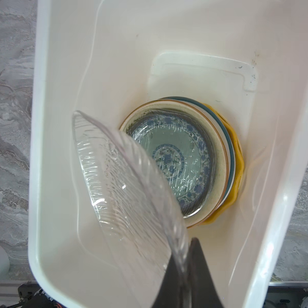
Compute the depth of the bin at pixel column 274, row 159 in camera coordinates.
About 12.6 cm from the camera.

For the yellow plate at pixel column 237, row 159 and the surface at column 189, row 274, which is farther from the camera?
I'd go with the yellow plate at pixel column 237, row 159.

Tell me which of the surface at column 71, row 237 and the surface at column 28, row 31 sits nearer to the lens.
The surface at column 71, row 237 is the nearer one.

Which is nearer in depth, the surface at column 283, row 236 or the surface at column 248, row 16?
The surface at column 283, row 236 sits closer.

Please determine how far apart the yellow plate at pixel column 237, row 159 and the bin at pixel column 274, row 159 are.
11.1 cm or so.

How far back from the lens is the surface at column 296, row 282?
26.1 cm from the camera.

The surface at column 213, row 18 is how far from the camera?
That's 18.5 cm.

